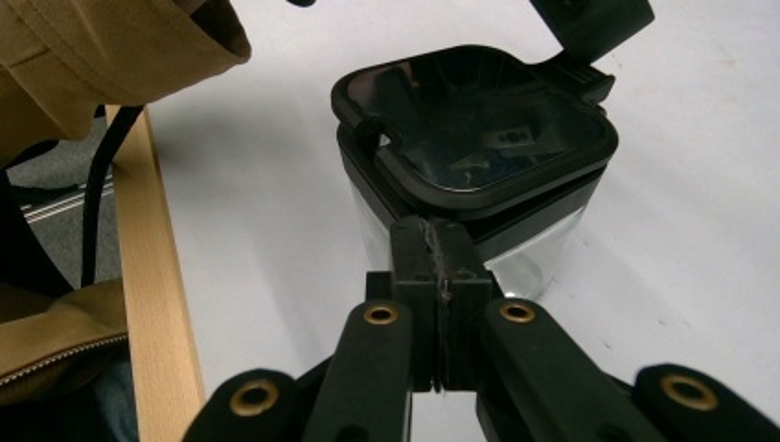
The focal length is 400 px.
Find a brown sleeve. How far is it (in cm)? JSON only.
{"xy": [92, 52], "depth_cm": 17.4}
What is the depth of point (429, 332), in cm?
7.6
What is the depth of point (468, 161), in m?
0.116
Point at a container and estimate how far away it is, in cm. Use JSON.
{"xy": [477, 135], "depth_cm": 12.3}
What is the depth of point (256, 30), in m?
0.358
